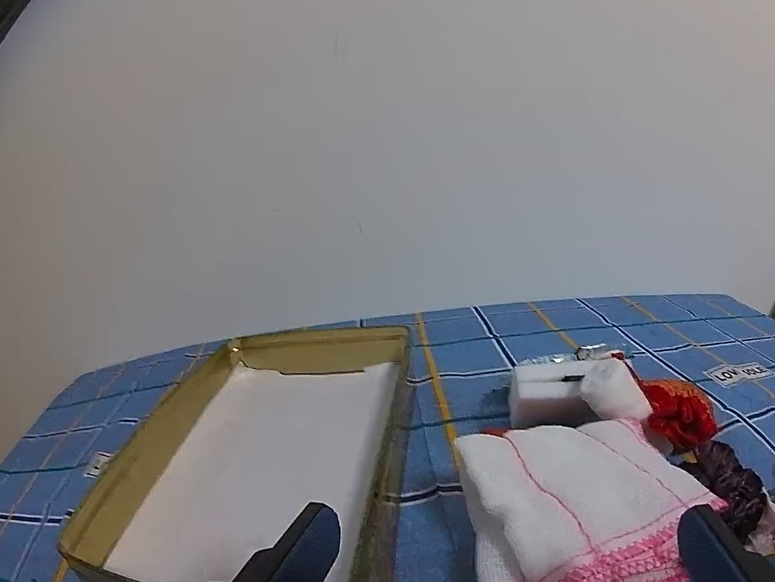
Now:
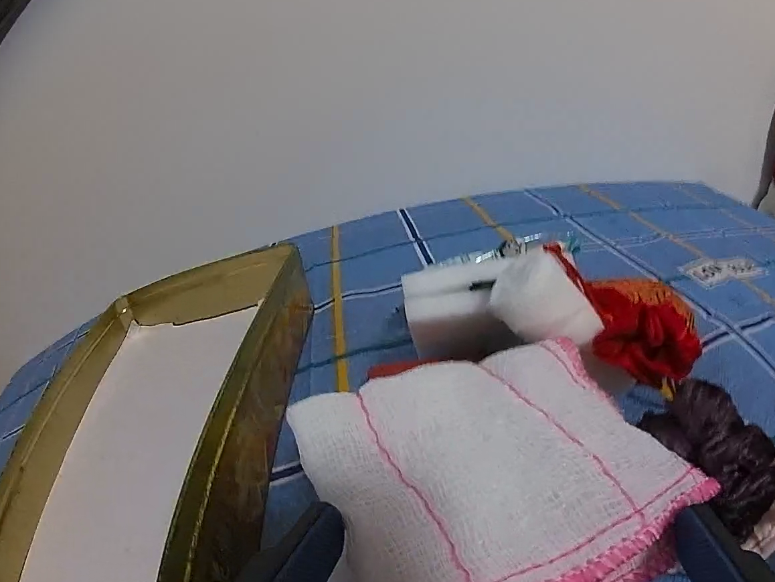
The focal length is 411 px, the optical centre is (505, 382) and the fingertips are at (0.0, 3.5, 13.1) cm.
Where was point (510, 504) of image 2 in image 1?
[612, 502]
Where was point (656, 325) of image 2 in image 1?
[688, 410]
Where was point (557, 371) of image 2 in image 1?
[630, 436]
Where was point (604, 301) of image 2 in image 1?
[652, 393]
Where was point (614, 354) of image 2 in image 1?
[660, 427]
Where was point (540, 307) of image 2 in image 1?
[617, 396]
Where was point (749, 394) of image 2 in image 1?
[751, 460]
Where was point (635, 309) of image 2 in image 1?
[674, 400]
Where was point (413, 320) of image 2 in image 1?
[520, 398]
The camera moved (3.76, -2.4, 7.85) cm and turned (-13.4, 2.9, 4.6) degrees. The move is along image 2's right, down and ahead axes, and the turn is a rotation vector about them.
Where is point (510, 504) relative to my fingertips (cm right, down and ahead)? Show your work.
In image 1: (612, 502)
Lens distortion: small
Corrected for the turn = (612, 502) rotated by (13.4, -2.9, -4.6) degrees = (592, 394)
Disparity in y = 394 - 504 = -110 px
Pixels from centre = 394 - 382 = 12 px
Depth = (focal length * move down - pixels from centre * move ahead) / disparity = (411 * (-2.4) - 12 * 7.85) / (-110) = (-986.4 - 94.2) / (-110) = -1080.6 / (-110) = 9.8 cm
Right of the camera = (x - centre x) * depth / focal length = (510 - 505) * 9.8 / 411 = 0.1 cm
Down from the camera = (y - centre y) * depth / focal length = (504 - 382) * 9.8 / 411 = 2.9 cm
From the fingertips = (right, down, depth) - fingertips = (0.1, 2.9, 9.8) - (0.0, 3.5, 13.1) = (0.1, -0.6, -3.3) cm
Would the fingertips close on that exact spot? maybe
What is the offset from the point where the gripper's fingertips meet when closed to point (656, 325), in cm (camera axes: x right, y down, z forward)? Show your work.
In image 1: (688, 410)
Lens distortion: too large to triangulate
Depth by eye: about 16.1 cm
Right of the camera: about 6.3 cm
Down from the camera: about -2.4 cm
From the fingertips = (right, down, depth) - fingertips = (6.3, -2.4, 16.1) - (0.0, 3.5, 13.1) = (6.3, -5.9, 3.0) cm
Would the fingertips close on that exact spot? no
